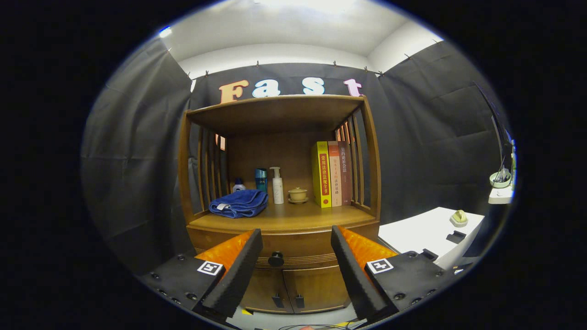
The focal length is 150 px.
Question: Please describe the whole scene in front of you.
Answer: I'm facing a wooden cabinet with an open shelf that holds a blue cloth, some bottles, a small lidded pot and a few upright books. Colourful letters stand above the cabinet, and dark curtains hang around it. My two gripper fingers reach in from the bottom, and a white table stands to the right.

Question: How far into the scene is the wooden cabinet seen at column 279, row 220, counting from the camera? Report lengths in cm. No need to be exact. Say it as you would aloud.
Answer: Forty-three centimetres.

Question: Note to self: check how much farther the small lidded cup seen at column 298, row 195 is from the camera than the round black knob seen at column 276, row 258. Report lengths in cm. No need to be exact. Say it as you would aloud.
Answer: Thirty-three centimetres.

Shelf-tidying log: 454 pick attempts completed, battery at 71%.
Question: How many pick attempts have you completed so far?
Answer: I have completed 454 pick attempts so far.

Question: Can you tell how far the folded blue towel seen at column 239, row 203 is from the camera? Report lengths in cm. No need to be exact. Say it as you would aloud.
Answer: Forty-six centimetres.

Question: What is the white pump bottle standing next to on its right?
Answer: A small lidded pot or cup.

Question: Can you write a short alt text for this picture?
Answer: A robot gripper faces a wooden cabinet holding books, bottles and a blue cloth, with colourful letters above it.

